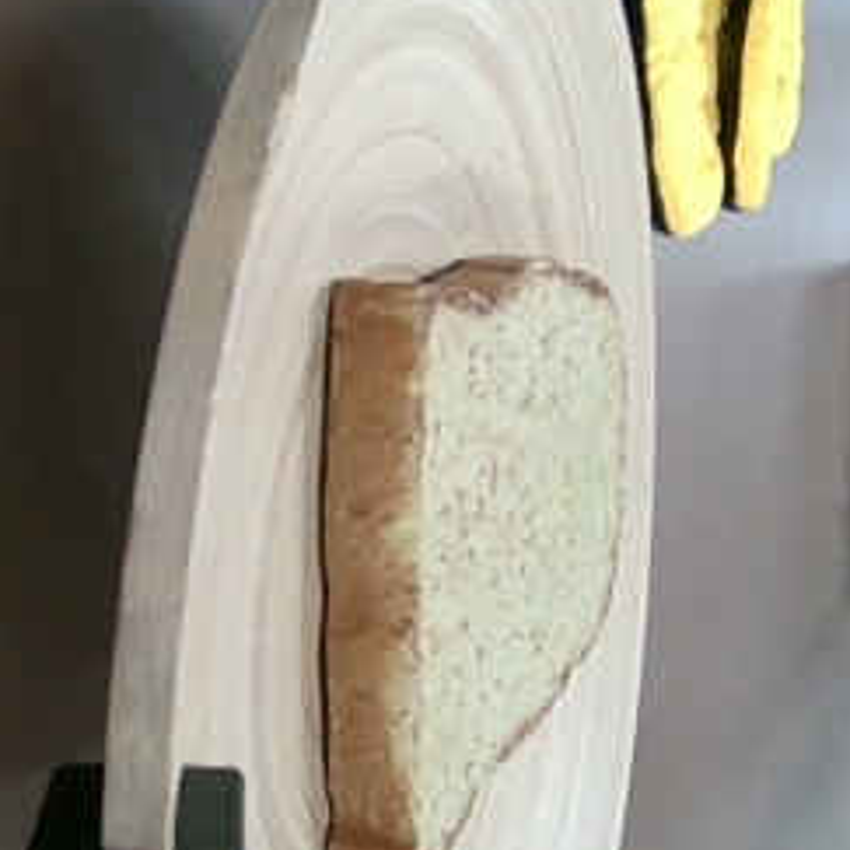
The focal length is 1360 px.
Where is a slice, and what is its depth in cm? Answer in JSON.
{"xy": [477, 397], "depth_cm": 25.4}
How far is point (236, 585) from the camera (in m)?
0.212
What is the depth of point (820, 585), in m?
0.950
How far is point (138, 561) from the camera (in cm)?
14.8
